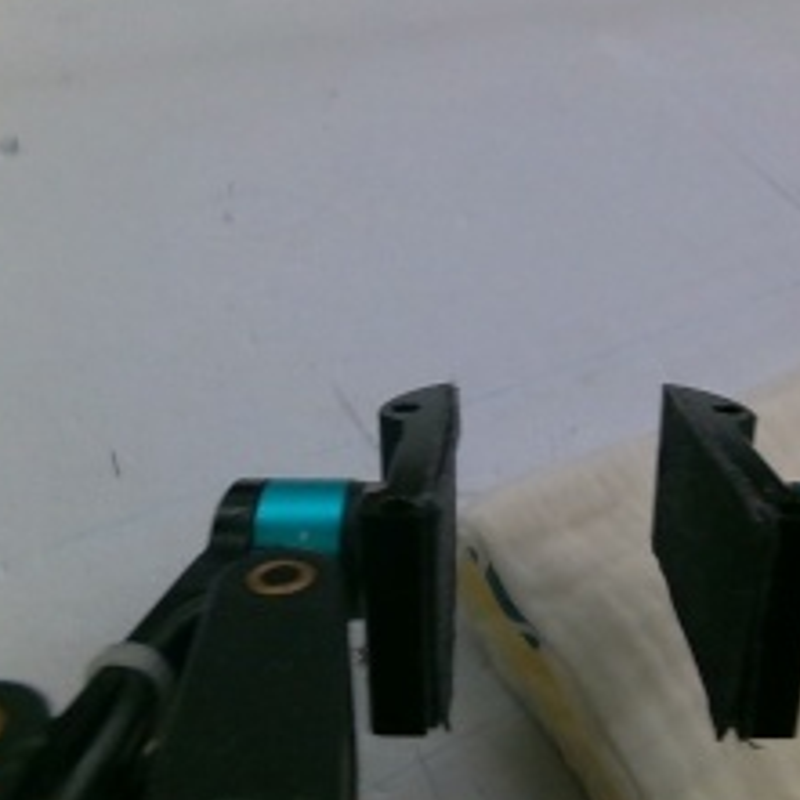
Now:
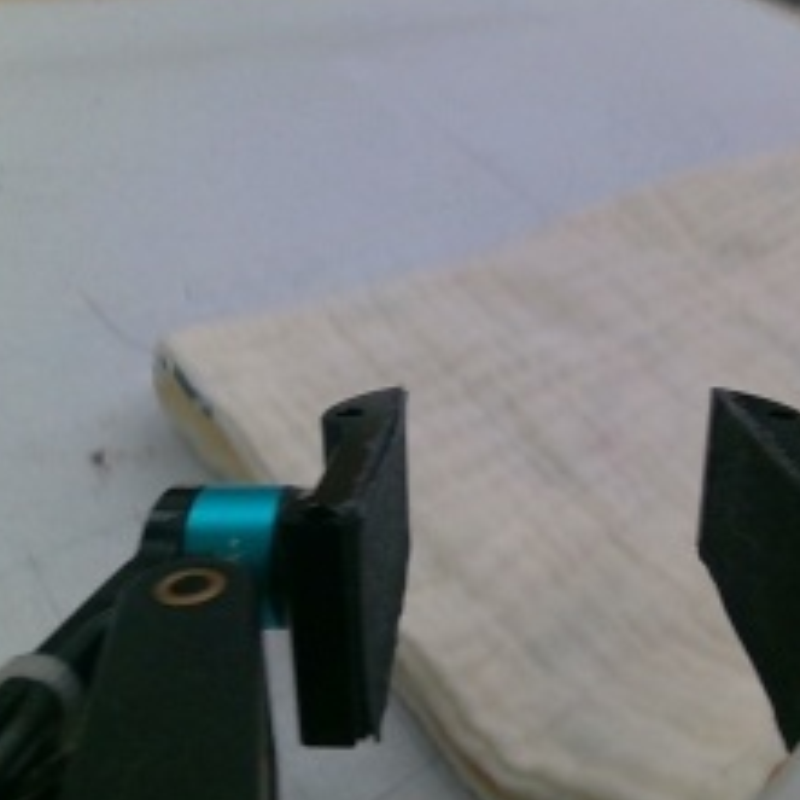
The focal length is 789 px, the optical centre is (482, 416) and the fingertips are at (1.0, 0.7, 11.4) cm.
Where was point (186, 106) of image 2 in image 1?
[432, 103]
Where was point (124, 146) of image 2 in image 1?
[367, 160]
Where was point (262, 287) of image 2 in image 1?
[542, 380]
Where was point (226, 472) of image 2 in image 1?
[518, 680]
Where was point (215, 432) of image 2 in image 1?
[525, 648]
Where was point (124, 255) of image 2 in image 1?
[377, 324]
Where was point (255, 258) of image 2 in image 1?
[529, 334]
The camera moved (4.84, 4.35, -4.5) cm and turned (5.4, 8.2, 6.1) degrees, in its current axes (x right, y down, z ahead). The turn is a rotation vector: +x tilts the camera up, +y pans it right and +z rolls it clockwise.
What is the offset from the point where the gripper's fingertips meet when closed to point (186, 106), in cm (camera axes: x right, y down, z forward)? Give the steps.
Same point in image 1: (432, 103)
Lens distortion: small
With the camera's turn undone = (432, 103) rotated by (-5.4, -8.2, -6.1) degrees = (291, 193)
Parallax in x = 291 - 186 = 105 px
Pixels from centre = 291 - 482 = -191 px
Depth = (focal length * move right - pixels from centre * move ahead) / parallax = (789 * 4.84 - (-191) * (-4.5)) / 105 = (3818.76 - 859.5) / 105 = 2959.26 / 105 = 28.2 cm
Right of the camera ≈ -10.7 cm
Down from the camera ≈ -11.2 cm
Offset = (right, down, depth) - fingertips = (-10.7, -11.2, 28.2) - (1.0, 0.7, 11.4) = (-11.7, -11.9, 16.8) cm
Between the fingers? no
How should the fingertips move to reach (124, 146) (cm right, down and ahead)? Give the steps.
Same point in image 1: (367, 160)
Lens distortion: small
With the camera's turn undone = (367, 160) rotated by (-5.4, -8.2, -6.1) degrees = (230, 252)
Parallax in x = 230 - 124 = 106 px
Pixels from centre = 230 - 482 = -252 px
Depth = (focal length * move right - pixels from centre * move ahead) / parallax = (789 * 4.84 - (-252) * (-4.5)) / 106 = (3818.76 - 1134) / 106 = 2684.76 / 106 = 25.3 cm
Right of the camera = (x - centre x) * depth / focal length = (124 - 482) * 25.3 / 789 = -11.5 cm
Down from the camera = (y - centre y) * depth / focal length = (146 - 416) * 25.3 / 789 = -8.7 cm
Offset = (right, down, depth) - fingertips = (-11.5, -8.7, 25.3) - (1.0, 0.7, 11.4) = (-12.5, -9.4, 13.9) cm
Between the fingers? no
